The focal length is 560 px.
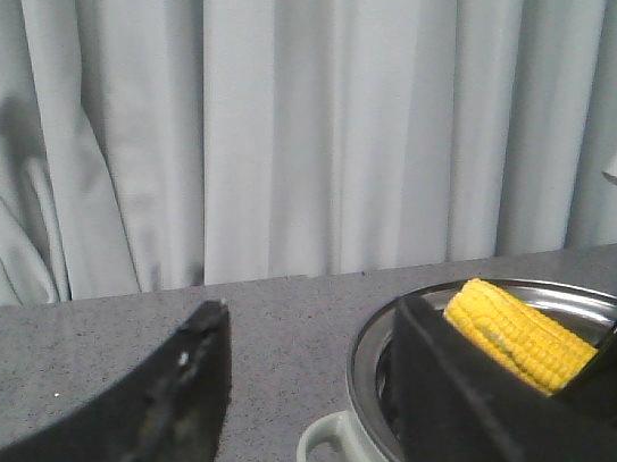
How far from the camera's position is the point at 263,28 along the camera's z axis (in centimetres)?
58.6

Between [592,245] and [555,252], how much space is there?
0.341 ft

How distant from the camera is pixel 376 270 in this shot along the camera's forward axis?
751 mm

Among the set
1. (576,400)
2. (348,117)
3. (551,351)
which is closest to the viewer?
(576,400)

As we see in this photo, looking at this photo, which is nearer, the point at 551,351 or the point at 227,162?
the point at 551,351

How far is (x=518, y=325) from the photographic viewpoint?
0.321 meters

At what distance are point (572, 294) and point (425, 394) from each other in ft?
1.194

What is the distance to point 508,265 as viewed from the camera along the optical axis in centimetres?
76.1

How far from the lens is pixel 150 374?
8.4 cm

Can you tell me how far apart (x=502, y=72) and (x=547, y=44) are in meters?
0.087

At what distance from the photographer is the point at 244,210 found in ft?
2.214

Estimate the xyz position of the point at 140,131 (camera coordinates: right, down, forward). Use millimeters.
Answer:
(-192, -114, 636)

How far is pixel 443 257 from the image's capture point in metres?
0.779

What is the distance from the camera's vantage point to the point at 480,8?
664 mm

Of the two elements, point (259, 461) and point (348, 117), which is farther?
point (348, 117)

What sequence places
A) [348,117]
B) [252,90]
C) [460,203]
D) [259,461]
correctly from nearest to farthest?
[259,461], [252,90], [348,117], [460,203]

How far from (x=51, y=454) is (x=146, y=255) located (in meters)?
0.646

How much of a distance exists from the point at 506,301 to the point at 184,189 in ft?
1.391

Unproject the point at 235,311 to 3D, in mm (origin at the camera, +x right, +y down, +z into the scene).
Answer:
(-84, 93, 652)

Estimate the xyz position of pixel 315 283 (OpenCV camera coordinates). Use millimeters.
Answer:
(9, 66, 716)

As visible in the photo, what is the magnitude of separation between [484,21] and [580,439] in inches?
26.98

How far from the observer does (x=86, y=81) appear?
60.6 cm

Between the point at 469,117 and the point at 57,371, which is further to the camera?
the point at 469,117
